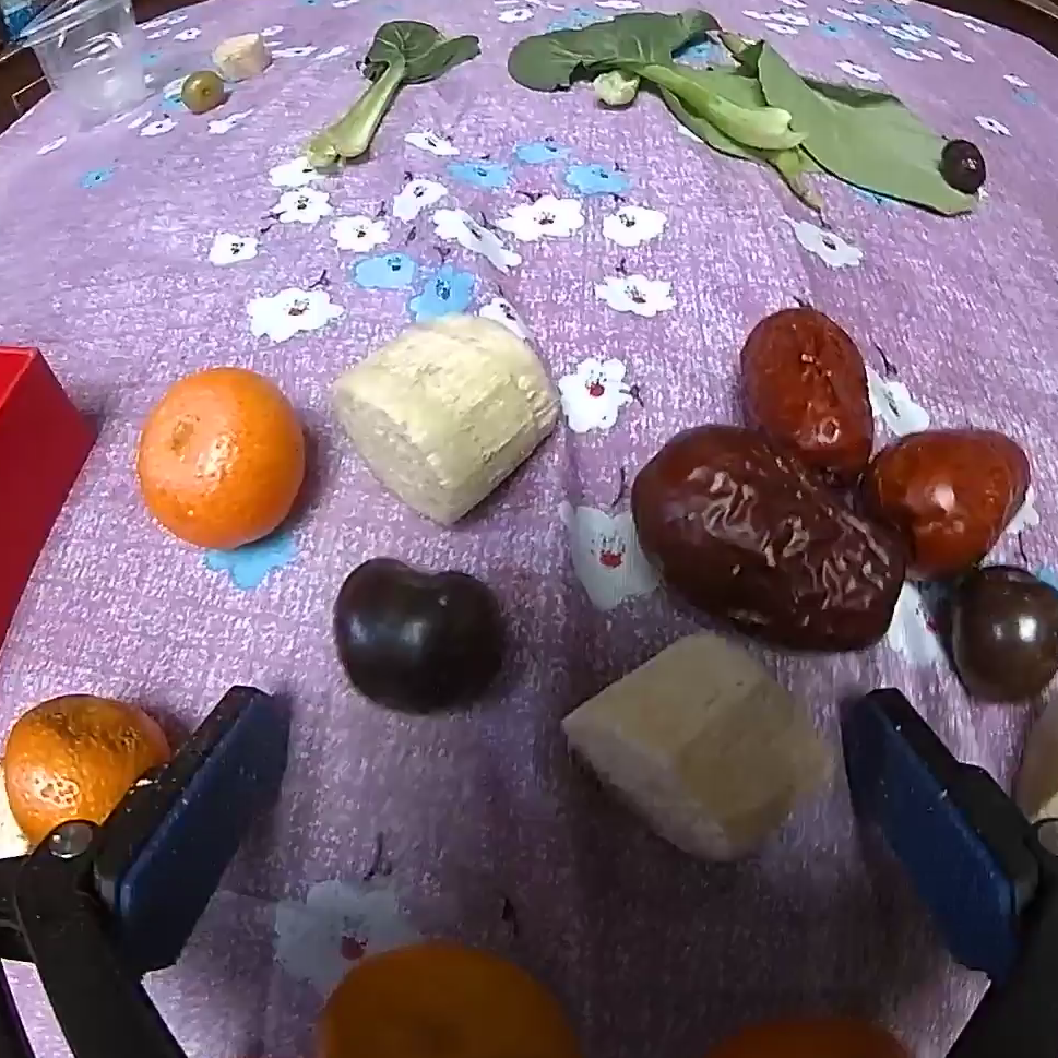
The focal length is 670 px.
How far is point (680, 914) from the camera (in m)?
0.09
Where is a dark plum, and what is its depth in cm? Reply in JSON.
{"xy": [417, 632], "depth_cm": 10.1}
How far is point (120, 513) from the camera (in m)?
0.14
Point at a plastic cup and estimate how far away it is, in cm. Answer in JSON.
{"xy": [90, 47], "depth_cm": 24.2}
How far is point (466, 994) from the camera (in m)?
0.07
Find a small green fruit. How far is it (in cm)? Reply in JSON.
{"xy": [201, 91], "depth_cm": 25.5}
